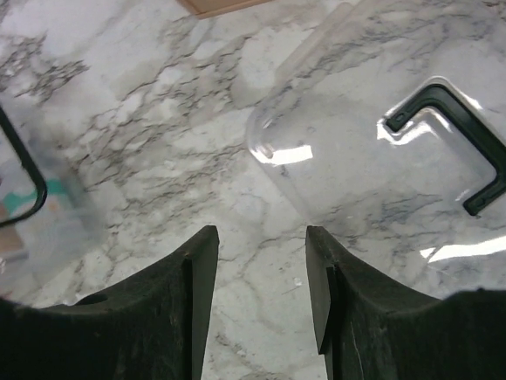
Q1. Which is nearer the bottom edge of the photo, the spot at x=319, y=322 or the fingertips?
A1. The spot at x=319, y=322.

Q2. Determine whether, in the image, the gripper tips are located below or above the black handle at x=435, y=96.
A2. Below.

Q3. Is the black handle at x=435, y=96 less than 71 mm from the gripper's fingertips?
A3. No.

